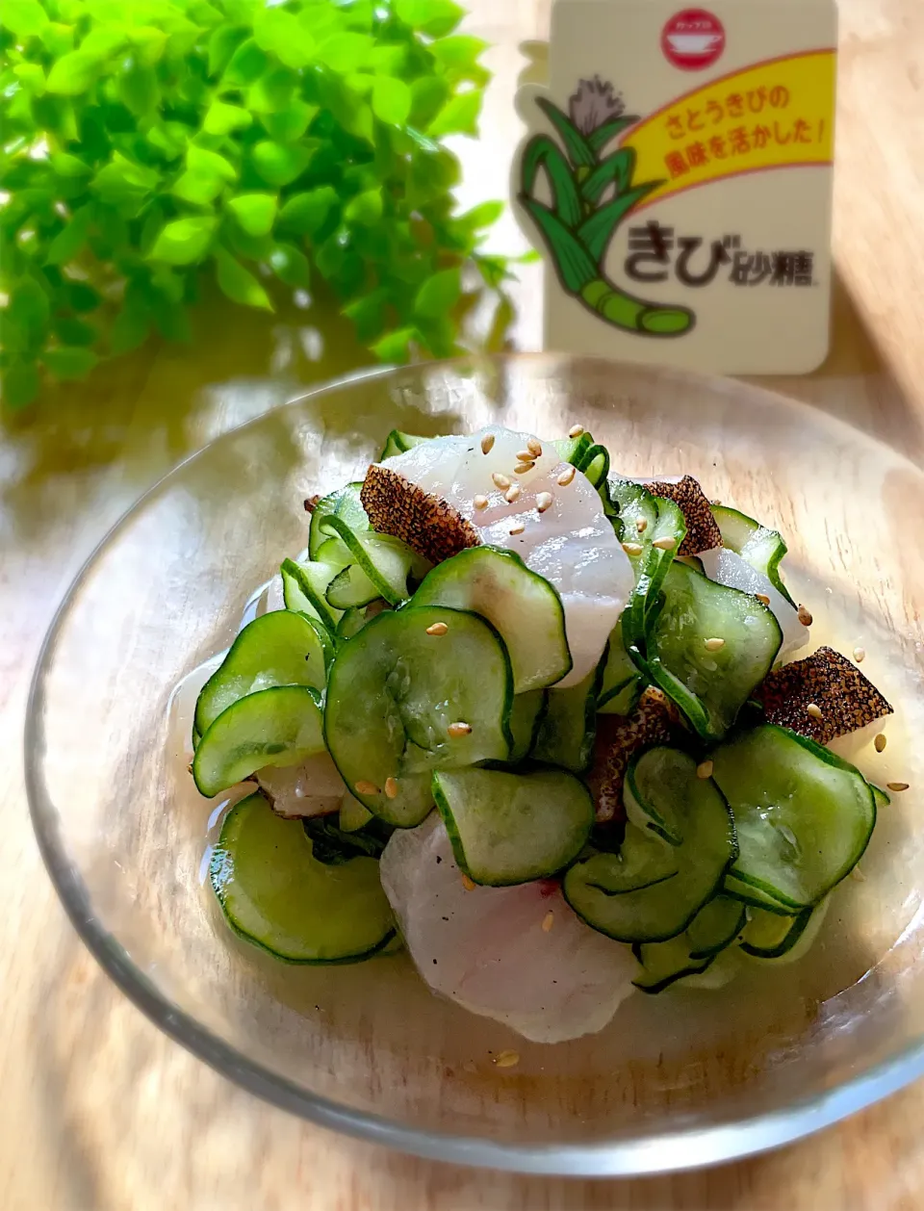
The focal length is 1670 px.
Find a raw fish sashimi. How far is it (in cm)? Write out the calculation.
Position in the image: (501, 942)
Endpoints: (383, 863), (610, 1017)
Size in pixels = √((610 - 383)² + (1017 - 863)²) = 274 px
Actual size ≈ 4.1 cm
Depth = focal length · actual size / size in pixels = 1670 · 4.1 / 274 = 25.0 cm
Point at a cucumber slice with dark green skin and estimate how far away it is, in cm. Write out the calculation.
Position in the image: (417, 705)
Endpoints: (359, 797), (473, 615)
Size in pixels = √((473 - 359)² + (797 - 615)²) = 215 px
Actual size ≈ 3.1 cm
Depth = focal length · actual size / size in pixels = 1670 · 3.1 / 215 = 24.1 cm
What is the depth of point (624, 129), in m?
0.35
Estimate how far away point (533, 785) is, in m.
0.24
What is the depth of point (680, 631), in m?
0.26
